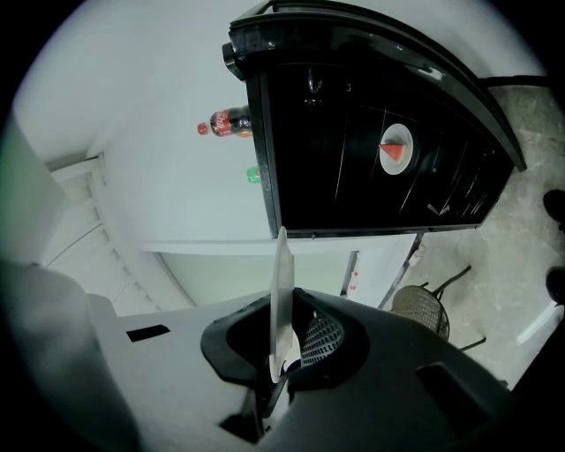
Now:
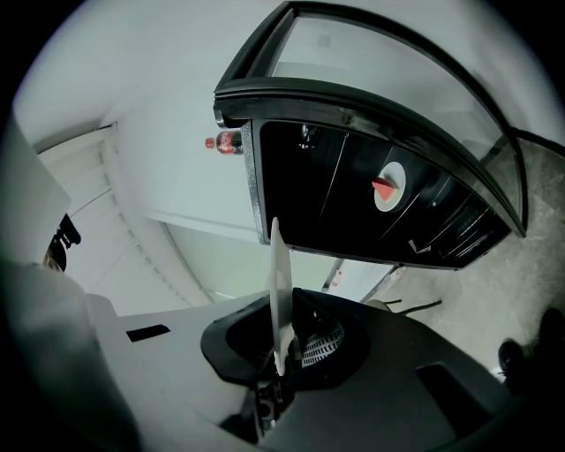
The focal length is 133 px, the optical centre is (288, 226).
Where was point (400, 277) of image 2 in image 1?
[420, 259]
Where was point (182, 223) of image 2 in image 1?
[178, 249]
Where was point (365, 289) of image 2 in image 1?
[387, 285]
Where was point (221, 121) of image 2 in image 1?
[231, 62]
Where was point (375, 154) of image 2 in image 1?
[370, 127]
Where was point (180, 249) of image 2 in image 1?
[181, 281]
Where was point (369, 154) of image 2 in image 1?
[364, 128]
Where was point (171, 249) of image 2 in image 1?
[171, 282]
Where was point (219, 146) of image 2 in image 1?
[214, 128]
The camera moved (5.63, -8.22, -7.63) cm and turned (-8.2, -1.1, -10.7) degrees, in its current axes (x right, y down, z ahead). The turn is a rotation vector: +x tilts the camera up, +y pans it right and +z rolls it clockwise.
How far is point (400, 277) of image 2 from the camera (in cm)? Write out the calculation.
In image 1: (420, 259)
Lens distortion: too large to triangulate
Depth by eye ≈ 84.8 cm
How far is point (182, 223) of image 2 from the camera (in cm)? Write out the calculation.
In image 1: (178, 249)
Lens distortion: too large to triangulate
Depth by eye ≈ 95.4 cm
